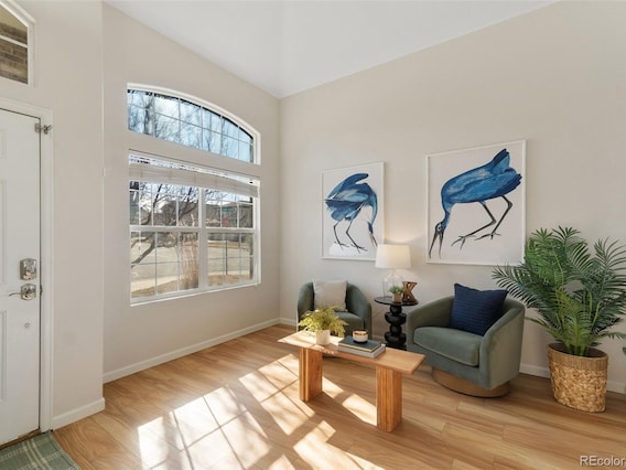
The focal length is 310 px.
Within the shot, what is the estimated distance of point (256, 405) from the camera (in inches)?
98.2

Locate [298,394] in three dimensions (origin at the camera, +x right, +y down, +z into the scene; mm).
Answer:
(-138, 1391, 2678)

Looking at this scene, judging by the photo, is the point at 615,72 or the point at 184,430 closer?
the point at 184,430

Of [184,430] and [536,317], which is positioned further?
[536,317]

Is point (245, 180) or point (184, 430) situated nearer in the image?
point (184, 430)

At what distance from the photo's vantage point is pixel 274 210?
16.0ft

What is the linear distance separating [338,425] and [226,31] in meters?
4.01

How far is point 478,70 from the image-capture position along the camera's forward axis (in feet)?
11.4

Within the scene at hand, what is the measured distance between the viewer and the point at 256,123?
4.55m

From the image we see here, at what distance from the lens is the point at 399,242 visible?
3910 millimetres

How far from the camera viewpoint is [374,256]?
13.4 ft

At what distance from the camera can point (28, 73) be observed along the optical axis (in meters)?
2.03

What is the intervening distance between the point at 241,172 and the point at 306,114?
140 centimetres

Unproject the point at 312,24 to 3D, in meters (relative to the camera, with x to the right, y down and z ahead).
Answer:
(-0.02, -2.37, 3.47)

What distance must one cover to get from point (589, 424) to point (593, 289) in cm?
100

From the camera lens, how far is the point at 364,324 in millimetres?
3574

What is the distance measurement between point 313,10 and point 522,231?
10.4ft

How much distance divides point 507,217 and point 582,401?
1670 millimetres

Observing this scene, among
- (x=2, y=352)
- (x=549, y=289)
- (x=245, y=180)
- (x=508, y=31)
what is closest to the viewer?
(x=2, y=352)

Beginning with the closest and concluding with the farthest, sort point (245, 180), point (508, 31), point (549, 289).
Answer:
point (549, 289) < point (508, 31) < point (245, 180)

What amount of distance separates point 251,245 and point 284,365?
192 cm

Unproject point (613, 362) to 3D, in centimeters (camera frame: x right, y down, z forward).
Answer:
(266, 113, 287)

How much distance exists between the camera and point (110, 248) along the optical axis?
2882 millimetres
